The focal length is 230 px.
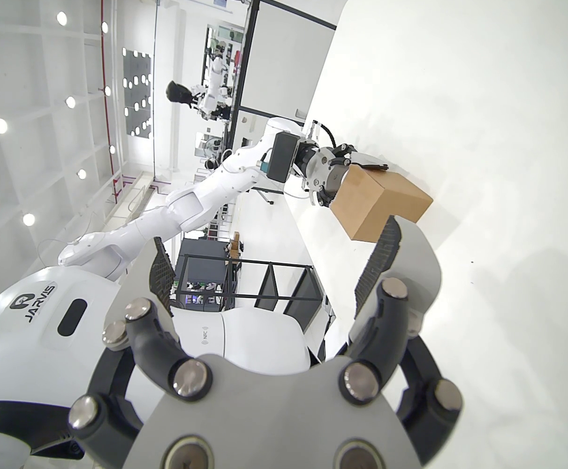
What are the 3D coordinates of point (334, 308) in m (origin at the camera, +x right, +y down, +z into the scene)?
(0.099, 0.151, 0.458)

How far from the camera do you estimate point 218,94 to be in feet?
5.758

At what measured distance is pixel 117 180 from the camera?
6043mm

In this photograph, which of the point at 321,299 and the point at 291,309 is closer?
the point at 321,299

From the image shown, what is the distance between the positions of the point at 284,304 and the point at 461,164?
2.170 meters

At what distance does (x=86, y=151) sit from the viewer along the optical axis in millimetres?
4919

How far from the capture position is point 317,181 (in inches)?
15.49

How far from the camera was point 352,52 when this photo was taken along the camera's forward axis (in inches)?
19.59

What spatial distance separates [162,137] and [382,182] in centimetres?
718.8

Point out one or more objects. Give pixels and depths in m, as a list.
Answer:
- table [481,103]: 0.232 m
- carton [380,205]: 0.274 m

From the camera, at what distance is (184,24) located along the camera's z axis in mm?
5024

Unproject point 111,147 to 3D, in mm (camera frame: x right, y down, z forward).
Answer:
(-4705, -2340, 5773)

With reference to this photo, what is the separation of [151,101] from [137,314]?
753.7 centimetres

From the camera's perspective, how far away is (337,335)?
0.999m

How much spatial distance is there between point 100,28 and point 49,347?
761.4cm

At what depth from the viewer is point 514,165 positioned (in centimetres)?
20.0

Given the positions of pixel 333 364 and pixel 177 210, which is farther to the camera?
pixel 177 210

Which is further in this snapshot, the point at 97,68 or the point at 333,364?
the point at 97,68
